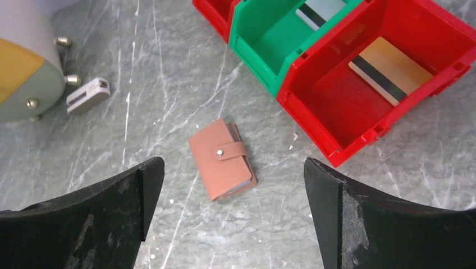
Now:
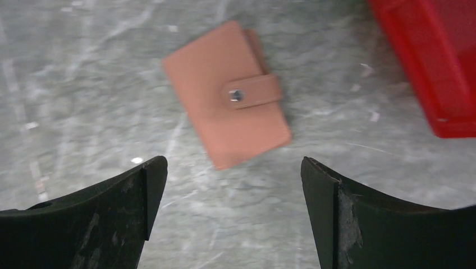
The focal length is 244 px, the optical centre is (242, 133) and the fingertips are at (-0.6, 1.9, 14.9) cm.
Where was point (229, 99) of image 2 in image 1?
[217, 155]
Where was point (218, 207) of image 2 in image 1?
[215, 235]
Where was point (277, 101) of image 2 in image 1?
[243, 155]
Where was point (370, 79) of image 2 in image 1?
[297, 141]
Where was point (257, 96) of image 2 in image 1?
[231, 152]
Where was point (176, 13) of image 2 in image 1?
[199, 119]
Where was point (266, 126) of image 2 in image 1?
[237, 170]
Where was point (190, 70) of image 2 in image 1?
[200, 142]
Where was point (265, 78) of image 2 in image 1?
[235, 143]
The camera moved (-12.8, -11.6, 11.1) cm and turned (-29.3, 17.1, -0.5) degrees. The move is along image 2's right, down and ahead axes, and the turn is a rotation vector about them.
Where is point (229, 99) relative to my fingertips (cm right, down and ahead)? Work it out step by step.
Match in image 1: (217, 155)
Lens distortion: small
With the camera's turn undone = (217, 155) rotated by (29.3, -17.1, 0.5) degrees = (131, 18)
Shift in x = 131 − 229 = -98 px
Pixels from centre = 131 − 242 = -111 px
Depth = (focal length × move right − pixels from centre × move ahead) ÷ shift = (244 × (-12.8) − (-111) × 11.1) ÷ (-98) = (-3123.2 − (-1232.1)) ÷ (-98) = -1891.1 ÷ (-98) = 19.3 cm
Right of the camera = (x − centre x) × depth ÷ focal length = (229 − 242) × 19.3 ÷ 244 = -1.0 cm
Down from the camera = (y − centre y) × depth ÷ focal length = (99 − 133) × 19.3 ÷ 244 = -2.7 cm
Offset = (right, down, depth) − fingertips = (-1.0, -2.7, 19.3) − (-0.6, 1.9, 14.9) = (-0.4, -4.6, 4.4) cm
If I closed now, would that point be between the fingertips? no
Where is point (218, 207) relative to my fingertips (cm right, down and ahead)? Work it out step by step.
Match in image 1: (215, 235)
Lens distortion: small
With the camera's turn undone = (215, 235) rotated by (29.3, -17.1, 0.5) degrees = (140, 106)
Shift in y = 106 − 207 = -101 px
Pixels from centre = 106 − 133 = -27 px
Depth = (focal length × move down − pixels from centre × move ahead) ÷ shift = (244 × (-11.6) − (-27) × 11.1) ÷ (-101) = (-2830.4 − (-299.7)) ÷ (-101) = -2530.7 ÷ (-101) = 25.1 cm
Right of the camera = (x − centre x) × depth ÷ focal length = (218 − 242) × 25.1 ÷ 244 = -2.5 cm
Down from the camera = (y − centre y) × depth ÷ focal length = (207 − 133) × 25.1 ÷ 244 = 7.6 cm
Offset = (right, down, depth) − fingertips = (-2.5, 7.6, 25.1) − (-0.6, 1.9, 14.9) = (-1.9, 5.7, 10.2) cm
If I closed now, would that point be between the fingertips? no
